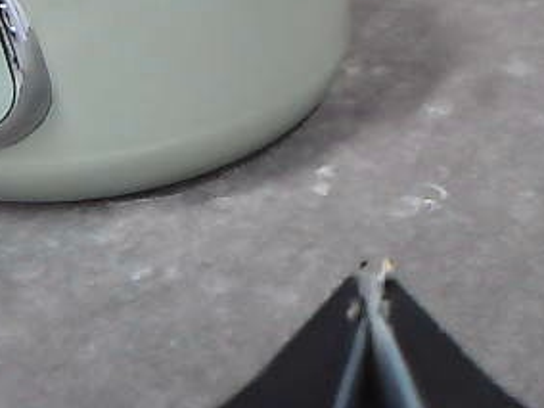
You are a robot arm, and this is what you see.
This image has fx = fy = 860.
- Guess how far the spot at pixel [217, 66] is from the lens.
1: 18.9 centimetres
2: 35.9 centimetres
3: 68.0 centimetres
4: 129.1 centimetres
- 2
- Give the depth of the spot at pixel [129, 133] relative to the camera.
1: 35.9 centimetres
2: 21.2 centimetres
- 1
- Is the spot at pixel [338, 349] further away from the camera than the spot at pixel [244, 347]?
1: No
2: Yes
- 1
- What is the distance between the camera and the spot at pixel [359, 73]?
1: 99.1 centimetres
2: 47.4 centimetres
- 2
